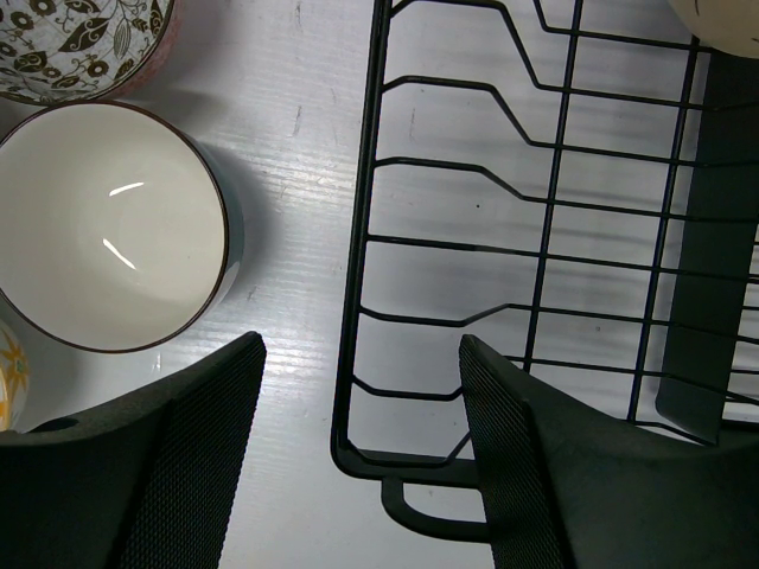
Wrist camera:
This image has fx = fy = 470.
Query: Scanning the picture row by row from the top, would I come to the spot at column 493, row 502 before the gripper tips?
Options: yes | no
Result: no
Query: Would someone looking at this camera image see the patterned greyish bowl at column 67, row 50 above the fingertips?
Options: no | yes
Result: yes
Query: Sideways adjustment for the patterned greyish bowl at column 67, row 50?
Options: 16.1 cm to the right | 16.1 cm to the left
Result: 16.1 cm to the left
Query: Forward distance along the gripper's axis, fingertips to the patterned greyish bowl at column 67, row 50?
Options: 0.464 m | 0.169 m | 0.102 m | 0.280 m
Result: 0.169 m
